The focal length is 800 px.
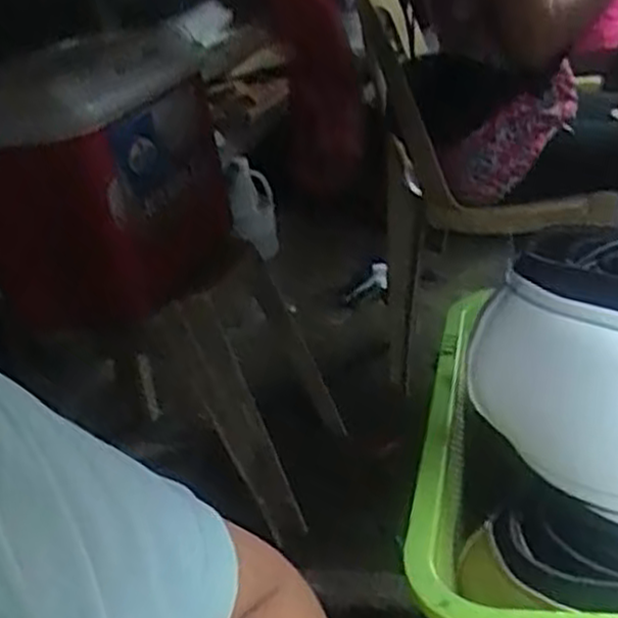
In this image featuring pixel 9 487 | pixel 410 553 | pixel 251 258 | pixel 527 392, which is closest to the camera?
pixel 9 487

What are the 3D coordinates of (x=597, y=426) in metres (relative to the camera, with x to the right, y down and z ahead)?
(0.112, 0.045, 0.302)

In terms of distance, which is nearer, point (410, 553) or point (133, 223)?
point (410, 553)

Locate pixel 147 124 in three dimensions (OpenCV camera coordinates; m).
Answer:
(-0.210, -0.240, 1.098)

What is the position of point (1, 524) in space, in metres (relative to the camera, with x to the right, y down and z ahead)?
(-0.096, 0.068, 0.253)

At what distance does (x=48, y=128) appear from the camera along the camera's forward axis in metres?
0.983

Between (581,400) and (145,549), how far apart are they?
0.572 feet

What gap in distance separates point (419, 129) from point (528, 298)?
1029 millimetres

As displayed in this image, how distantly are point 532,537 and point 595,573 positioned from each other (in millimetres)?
37

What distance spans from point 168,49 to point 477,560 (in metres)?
1.020

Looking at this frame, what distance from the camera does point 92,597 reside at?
0.899 ft

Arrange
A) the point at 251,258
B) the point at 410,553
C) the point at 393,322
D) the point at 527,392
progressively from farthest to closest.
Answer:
the point at 393,322
the point at 251,258
the point at 410,553
the point at 527,392

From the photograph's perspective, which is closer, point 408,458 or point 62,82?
point 62,82

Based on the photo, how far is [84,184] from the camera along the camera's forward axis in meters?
1.002

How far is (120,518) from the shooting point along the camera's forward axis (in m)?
0.292

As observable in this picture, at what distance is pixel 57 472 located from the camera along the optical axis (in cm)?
27.6

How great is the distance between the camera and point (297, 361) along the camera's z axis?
1379 millimetres

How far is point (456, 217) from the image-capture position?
4.311 ft

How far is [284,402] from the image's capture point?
1.393 metres

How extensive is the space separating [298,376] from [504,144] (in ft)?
1.663

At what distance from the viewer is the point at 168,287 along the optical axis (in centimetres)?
108.8

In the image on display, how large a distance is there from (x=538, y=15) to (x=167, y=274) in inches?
31.53

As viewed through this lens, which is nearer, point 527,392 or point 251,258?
point 527,392
